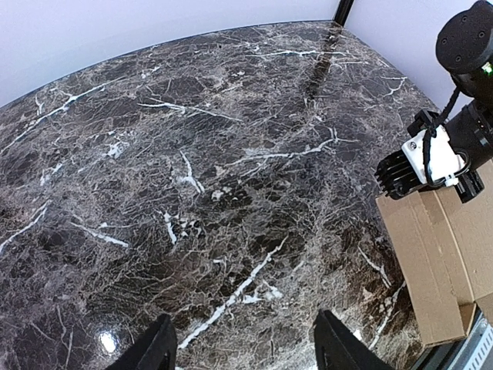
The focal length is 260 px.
The lateral offset of the box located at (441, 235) from the gripper fingertips is 196 mm right.
The forward offset of the box from the gripper's fingertips along the approach axis is 107 mm.
